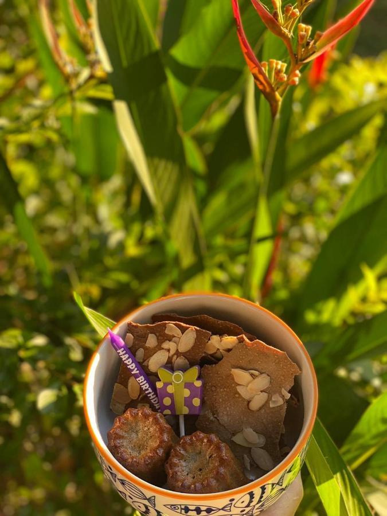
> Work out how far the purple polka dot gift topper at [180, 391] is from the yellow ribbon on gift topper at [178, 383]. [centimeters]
0.5 cm or so.
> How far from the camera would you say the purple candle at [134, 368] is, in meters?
Close to 0.465 m.
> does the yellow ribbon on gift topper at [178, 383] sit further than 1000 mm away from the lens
No.
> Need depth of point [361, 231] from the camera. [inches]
Around 27.6 in.
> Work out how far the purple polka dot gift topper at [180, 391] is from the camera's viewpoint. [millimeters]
It's roughly 473 mm from the lens.
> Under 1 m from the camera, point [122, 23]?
Yes.
